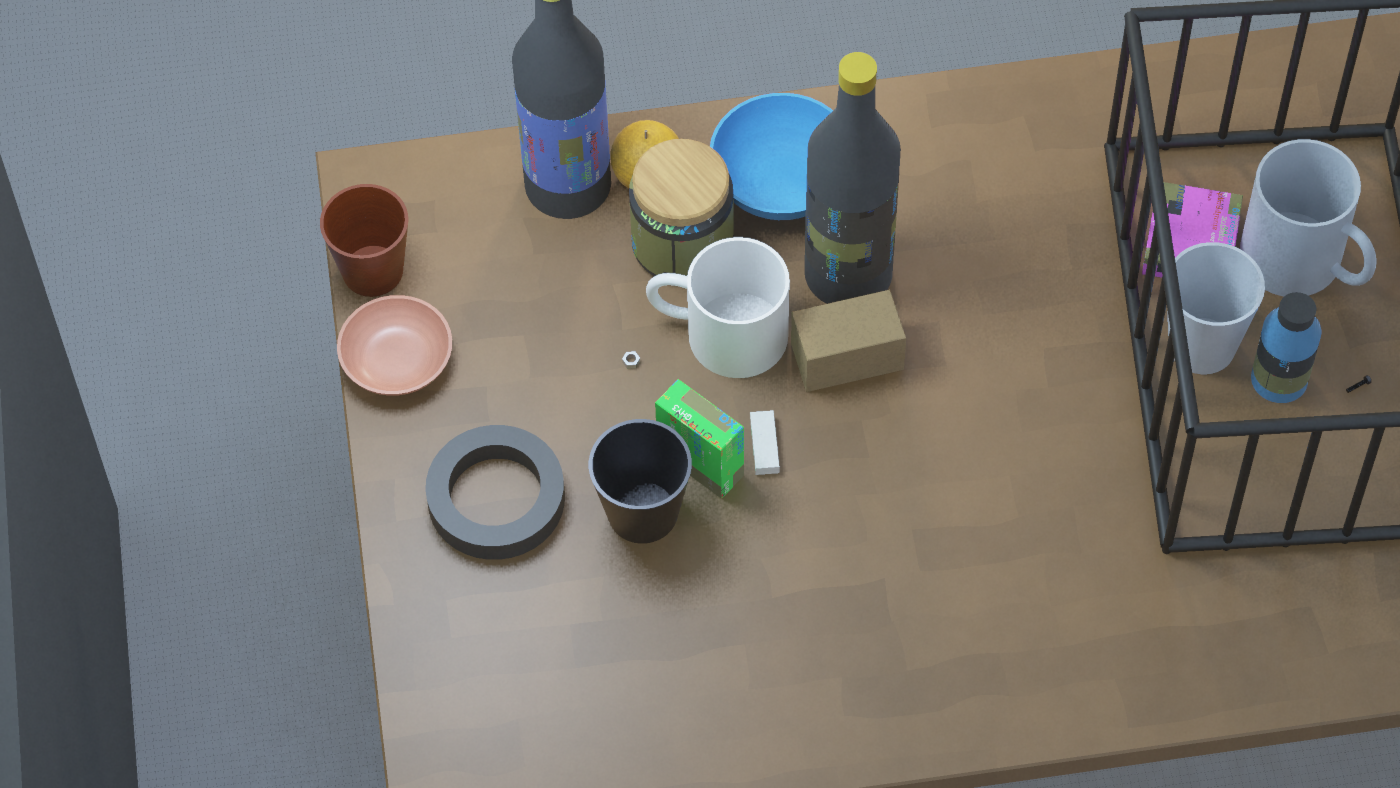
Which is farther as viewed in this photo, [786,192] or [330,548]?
[330,548]

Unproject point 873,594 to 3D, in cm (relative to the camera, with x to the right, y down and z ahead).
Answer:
(14.1, 16.3, 284.3)

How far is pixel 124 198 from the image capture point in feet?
12.38

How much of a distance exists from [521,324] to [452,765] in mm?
412

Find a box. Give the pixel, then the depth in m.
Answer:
[705,437], 2.823 m

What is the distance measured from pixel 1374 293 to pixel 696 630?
0.66 metres

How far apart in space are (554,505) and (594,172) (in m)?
0.31

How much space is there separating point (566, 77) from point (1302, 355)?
64.5 centimetres

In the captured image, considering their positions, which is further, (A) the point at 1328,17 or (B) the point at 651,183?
(A) the point at 1328,17

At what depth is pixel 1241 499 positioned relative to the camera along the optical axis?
2784mm

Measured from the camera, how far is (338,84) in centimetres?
384.6

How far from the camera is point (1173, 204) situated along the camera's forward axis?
2998mm

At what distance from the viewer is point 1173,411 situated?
275.8 cm

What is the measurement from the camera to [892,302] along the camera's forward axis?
2.92 m

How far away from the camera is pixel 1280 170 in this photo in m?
2.96

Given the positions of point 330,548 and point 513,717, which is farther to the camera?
point 330,548

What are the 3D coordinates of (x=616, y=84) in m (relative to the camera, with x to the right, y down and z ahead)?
(-0.092, -0.341, 3.841)

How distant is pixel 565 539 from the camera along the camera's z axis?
2.87 metres
